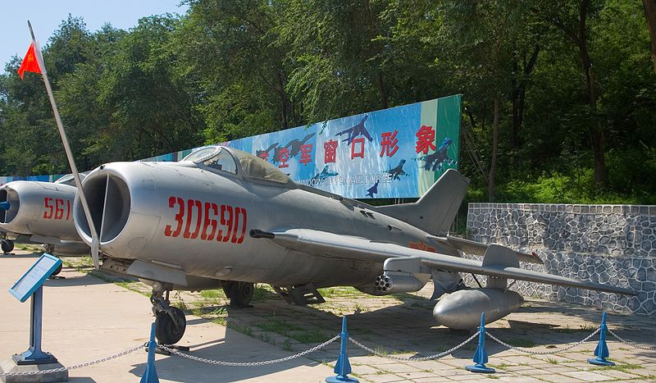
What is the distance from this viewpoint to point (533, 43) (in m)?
24.4

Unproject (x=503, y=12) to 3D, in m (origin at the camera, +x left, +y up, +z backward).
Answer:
(-4.14, 4.22, -15.00)

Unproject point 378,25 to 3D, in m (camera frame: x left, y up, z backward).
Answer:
(-1.75, 5.78, -22.06)

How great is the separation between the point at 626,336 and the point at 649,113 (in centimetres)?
1635

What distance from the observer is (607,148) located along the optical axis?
2594cm

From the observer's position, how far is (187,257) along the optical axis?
866 cm

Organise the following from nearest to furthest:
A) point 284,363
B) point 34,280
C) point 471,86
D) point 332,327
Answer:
point 34,280, point 284,363, point 332,327, point 471,86

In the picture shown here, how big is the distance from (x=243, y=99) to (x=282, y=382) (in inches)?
1355

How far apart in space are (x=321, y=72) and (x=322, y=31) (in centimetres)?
155

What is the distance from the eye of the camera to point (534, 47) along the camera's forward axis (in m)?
25.6

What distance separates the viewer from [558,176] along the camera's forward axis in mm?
23750

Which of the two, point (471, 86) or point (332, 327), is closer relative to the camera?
point (332, 327)

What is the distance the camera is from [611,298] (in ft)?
46.3

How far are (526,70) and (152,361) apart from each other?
24730 millimetres

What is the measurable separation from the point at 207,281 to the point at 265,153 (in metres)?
12.8

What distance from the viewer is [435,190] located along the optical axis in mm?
14203

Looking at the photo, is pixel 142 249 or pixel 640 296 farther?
pixel 640 296

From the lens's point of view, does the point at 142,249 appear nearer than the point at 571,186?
Yes

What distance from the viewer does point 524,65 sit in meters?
27.7

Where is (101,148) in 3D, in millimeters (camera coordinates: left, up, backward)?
(18479, 3542, -51750)

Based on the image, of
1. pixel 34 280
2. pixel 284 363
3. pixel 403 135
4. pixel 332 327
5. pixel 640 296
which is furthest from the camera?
pixel 403 135

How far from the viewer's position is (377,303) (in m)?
14.4

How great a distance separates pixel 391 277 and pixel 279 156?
14.0m
